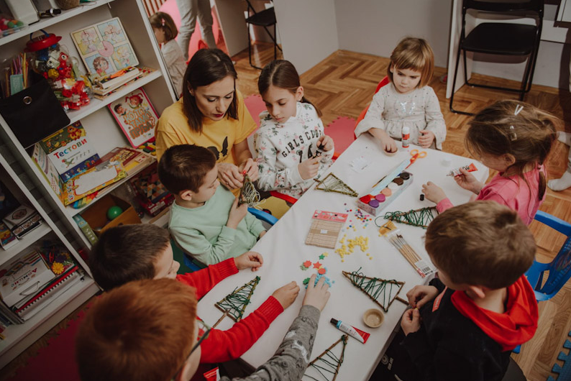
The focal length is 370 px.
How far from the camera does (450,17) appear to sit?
3.45 metres

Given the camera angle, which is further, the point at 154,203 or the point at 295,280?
the point at 154,203

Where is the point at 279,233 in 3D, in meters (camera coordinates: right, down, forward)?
(-0.03, 0.18, 1.51)

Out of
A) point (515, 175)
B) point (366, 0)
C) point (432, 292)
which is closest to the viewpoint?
point (432, 292)

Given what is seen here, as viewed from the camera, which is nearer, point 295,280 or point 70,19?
point 295,280

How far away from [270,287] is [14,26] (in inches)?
65.6

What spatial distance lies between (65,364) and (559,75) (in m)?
4.36

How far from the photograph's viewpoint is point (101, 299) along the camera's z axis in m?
0.80

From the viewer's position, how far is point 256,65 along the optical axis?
15.5ft

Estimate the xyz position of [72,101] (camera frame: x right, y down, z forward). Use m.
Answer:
(-1.17, -0.49, 2.00)

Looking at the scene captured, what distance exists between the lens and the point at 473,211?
0.94 metres

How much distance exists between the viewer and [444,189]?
1.58 meters

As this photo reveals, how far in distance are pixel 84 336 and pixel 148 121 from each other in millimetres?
2037

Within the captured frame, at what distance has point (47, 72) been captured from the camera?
1881 mm

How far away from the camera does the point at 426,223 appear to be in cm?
144

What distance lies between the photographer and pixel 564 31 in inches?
118

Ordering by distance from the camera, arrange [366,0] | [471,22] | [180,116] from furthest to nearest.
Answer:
1. [366,0]
2. [471,22]
3. [180,116]

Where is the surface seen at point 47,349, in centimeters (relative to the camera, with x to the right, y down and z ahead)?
(-138, 92, 211)

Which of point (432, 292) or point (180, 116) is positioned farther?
point (180, 116)

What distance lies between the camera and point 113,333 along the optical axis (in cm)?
73

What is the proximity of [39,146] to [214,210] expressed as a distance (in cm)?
118

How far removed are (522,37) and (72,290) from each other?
3756 mm

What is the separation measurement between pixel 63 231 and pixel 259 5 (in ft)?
13.0
